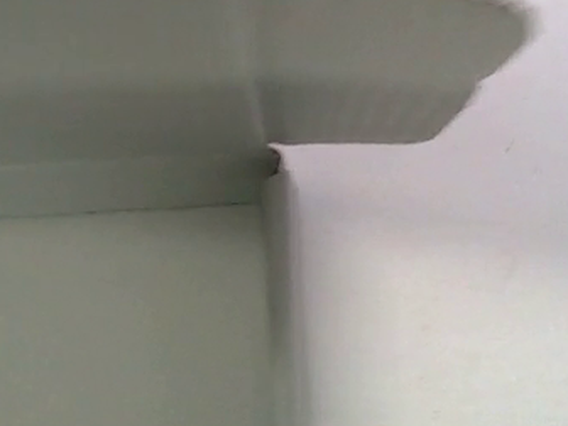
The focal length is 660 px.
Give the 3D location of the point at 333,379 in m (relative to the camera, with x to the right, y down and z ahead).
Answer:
(0.015, 0.048, 0.198)

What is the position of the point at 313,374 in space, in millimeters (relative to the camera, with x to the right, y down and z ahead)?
(9, 47, 198)

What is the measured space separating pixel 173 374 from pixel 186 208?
49mm

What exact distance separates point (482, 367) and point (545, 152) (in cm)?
6.9

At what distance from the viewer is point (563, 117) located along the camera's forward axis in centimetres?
20.6

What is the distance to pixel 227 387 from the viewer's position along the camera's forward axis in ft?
0.650

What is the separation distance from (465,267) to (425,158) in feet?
0.118

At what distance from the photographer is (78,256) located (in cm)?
20.3

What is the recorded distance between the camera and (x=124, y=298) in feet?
0.661

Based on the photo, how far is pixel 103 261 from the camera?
0.665ft

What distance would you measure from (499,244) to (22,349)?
14.6cm

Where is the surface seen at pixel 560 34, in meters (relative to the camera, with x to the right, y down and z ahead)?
(0.091, -0.059, 0.209)

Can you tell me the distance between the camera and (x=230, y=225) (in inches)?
8.01

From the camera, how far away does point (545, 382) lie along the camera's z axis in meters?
0.197

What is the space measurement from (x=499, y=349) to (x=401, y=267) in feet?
0.123

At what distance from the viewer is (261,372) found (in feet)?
0.651

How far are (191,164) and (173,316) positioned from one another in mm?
56

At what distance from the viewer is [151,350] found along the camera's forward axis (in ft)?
0.655
